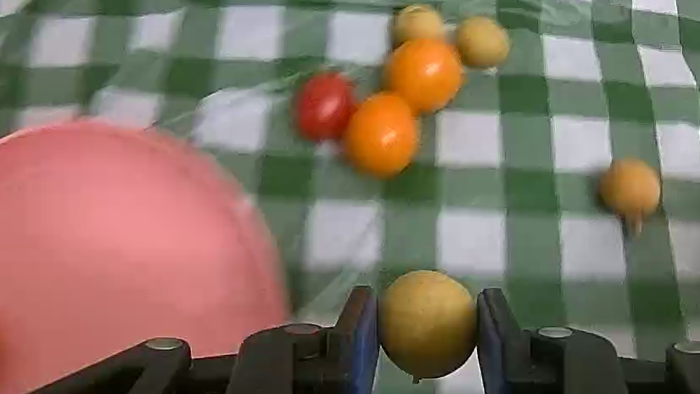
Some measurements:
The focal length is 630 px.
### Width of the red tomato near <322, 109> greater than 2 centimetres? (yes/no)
Yes

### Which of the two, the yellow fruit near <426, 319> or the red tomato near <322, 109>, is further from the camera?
The red tomato

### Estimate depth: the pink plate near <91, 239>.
256 millimetres

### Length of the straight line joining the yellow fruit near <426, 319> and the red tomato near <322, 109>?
190 millimetres

